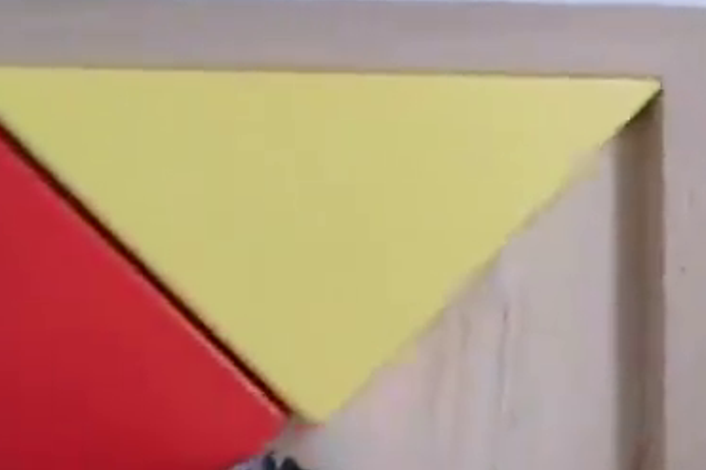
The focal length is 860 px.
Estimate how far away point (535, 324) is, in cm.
12.7
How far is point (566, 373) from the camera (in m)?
0.127
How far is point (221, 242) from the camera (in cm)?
11.9
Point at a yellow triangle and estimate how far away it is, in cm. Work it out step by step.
Position in the image: (314, 210)
Opposite edges: (299, 411), (306, 74)
Span in the image = √((306 − 299)² + (411 − 74)²) = 337 px
Actual span ≈ 4.7 cm
Distance from the camera = focal length × actual span / span in the image = 860 × 4.7 / 337 = 12.0 cm
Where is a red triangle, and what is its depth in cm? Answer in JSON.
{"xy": [82, 408], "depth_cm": 12.0}
